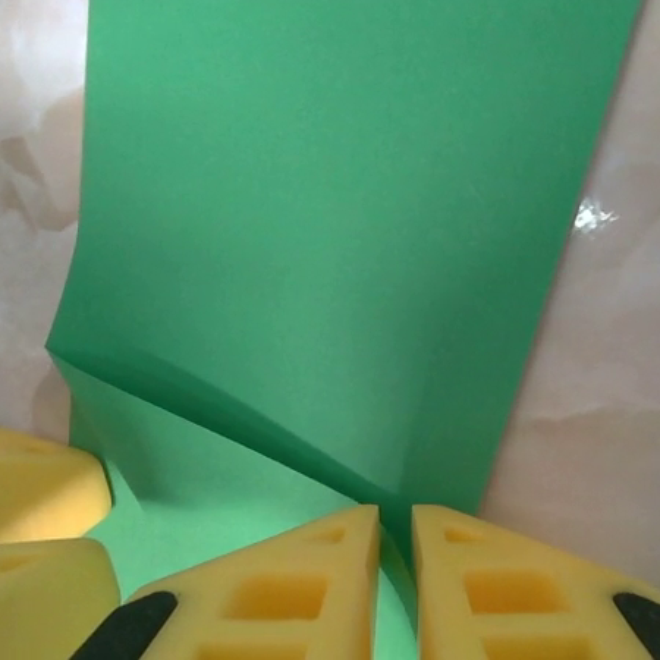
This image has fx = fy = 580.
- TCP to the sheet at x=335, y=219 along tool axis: 2.1 cm
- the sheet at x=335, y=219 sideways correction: 1.0 cm to the left
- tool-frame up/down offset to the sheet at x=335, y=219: 4.6 cm up
